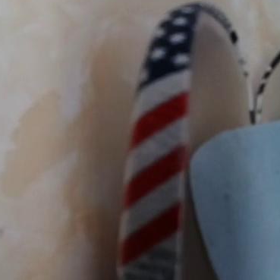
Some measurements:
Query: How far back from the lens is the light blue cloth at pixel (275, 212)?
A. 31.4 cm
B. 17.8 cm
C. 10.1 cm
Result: C
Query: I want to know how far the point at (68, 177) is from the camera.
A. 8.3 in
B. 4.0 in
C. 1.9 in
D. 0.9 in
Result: B
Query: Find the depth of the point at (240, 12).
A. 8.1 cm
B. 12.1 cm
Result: B
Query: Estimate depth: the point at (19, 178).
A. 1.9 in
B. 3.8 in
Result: B
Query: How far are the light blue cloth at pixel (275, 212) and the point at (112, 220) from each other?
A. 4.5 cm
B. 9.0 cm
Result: A
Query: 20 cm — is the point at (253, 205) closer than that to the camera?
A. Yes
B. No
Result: A
